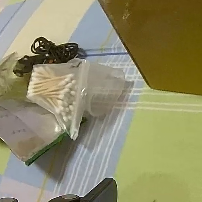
> At what distance from the camera does pixel (83, 92) appear?
a) 26.5 centimeters b) 14.0 centimeters c) 7.4 centimeters
a
> Taking depth into account, what's the distance between pixel (101, 136) and pixel (137, 129)?
a) 6.7 centimeters b) 3.9 centimeters c) 1.4 centimeters d) 2.3 centimeters
b
> What's the range from the camera to pixel (123, 175)?
a) 170.8 centimeters b) 46.9 centimeters c) 24.5 centimeters d) 89.5 centimeters
c
> Need the closer of pixel (176, 18) and pixel (137, 129) to the camera.
a) pixel (176, 18) b) pixel (137, 129)
a
